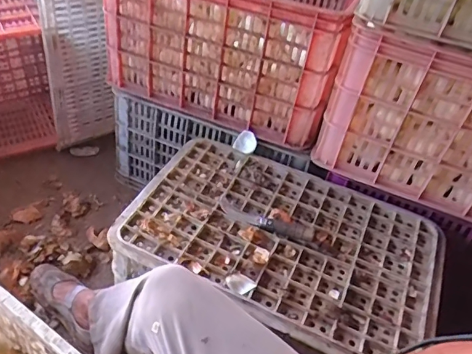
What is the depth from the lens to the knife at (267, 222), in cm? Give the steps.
Edges: (219, 205), (313, 238)
Real size parallel to the image plane ≈ 17.7 cm
Apparent size = √((313 − 219)² + (238 − 205)²) = 100 px
Focal length ≈ 450 px
Distance from the camera = focal length × real size / apparent size = 450 × 17.7 / 100 = 79.7 cm
